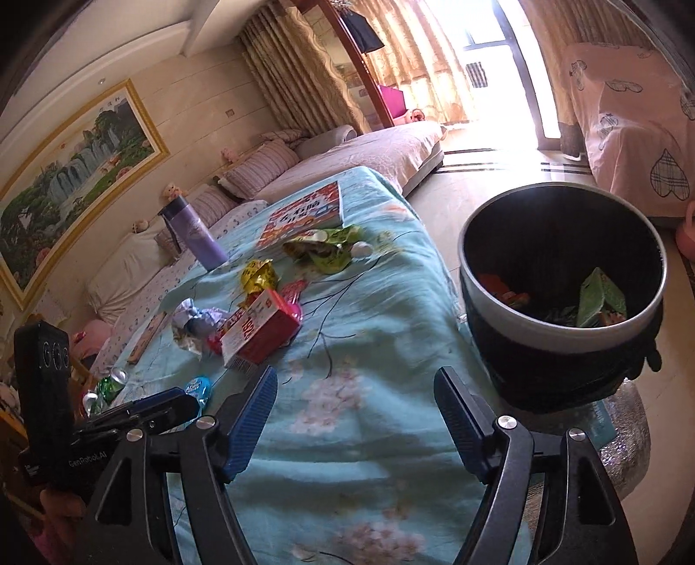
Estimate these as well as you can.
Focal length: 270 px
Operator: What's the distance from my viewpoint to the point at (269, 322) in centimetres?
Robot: about 23.7 cm
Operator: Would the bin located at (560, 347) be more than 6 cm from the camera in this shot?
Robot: yes
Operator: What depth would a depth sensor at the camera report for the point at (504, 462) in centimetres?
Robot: about 5.5 cm
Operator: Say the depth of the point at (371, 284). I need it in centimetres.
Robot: about 26.2 cm
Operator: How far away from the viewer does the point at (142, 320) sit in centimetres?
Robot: about 119.2 cm
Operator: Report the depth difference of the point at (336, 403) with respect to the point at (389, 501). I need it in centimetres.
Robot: about 6.9 cm
